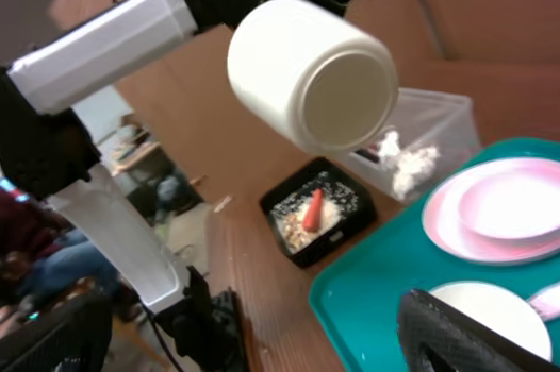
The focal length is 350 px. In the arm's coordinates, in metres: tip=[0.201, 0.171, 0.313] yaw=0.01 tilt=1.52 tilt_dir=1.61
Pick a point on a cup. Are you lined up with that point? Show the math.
Cup: at (313, 71)
Where the gripper would land if lowered straight down: below the image
Error right in the image: about 0.045 m
Error up in the image: about 0.079 m
Image right, in the arm's axes = (cos(yaw), sin(yaw)) = (cos(0.01), sin(0.01)) = (1.000, 0.010)
Image up, in the arm's axes = (-sin(yaw), cos(yaw)) = (-0.010, 1.000)
Move = error right * image right + error up * image up = 0.045 * (1.000, 0.010) + 0.079 * (-0.010, 1.000) = (0.044, 0.079) m
Goal = tip + move = (0.201, 0.171) + (0.044, 0.079) = (0.245, 0.250) m
Length of the move = sqrt(0.044^2 + 0.079^2) = 0.090 m
Lined up (within 0.02 m)? 0.090 >= 0.02, so no
